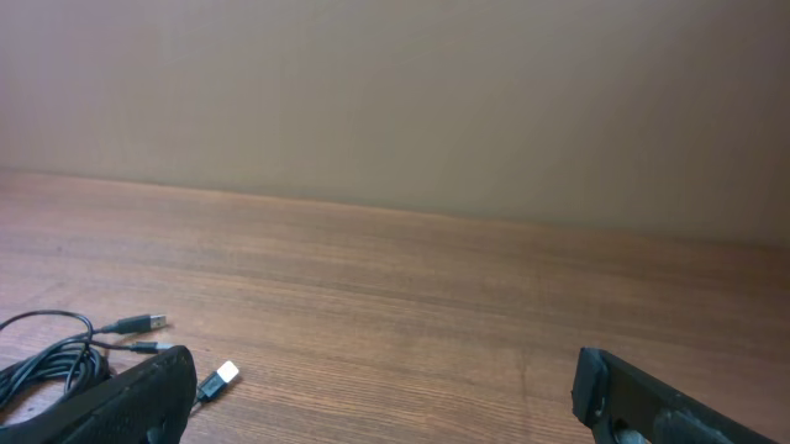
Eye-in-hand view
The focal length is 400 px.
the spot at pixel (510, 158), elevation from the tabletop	0.094 m
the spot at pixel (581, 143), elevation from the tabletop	0.125 m
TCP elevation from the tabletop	0.187 m
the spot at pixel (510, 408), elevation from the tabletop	0.000 m
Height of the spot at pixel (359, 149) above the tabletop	0.088 m
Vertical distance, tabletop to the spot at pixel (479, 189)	0.041 m
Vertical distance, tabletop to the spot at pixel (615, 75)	0.219 m
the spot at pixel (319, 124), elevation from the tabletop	0.122 m
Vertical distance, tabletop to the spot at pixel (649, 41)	0.262 m
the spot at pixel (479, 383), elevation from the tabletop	0.000 m
